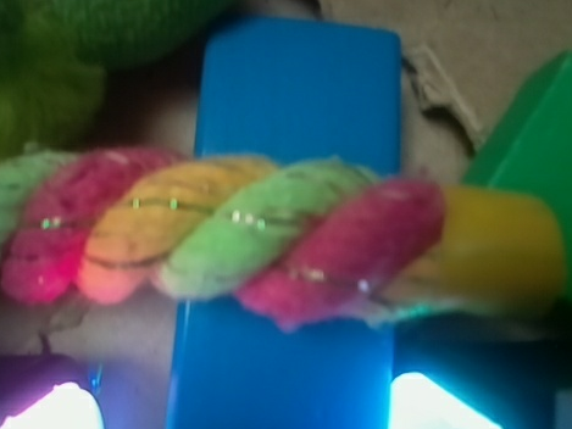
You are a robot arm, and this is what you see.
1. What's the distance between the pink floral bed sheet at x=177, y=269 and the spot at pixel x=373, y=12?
I don't see any pink floral bed sheet in this image.
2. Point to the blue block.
x=287, y=124
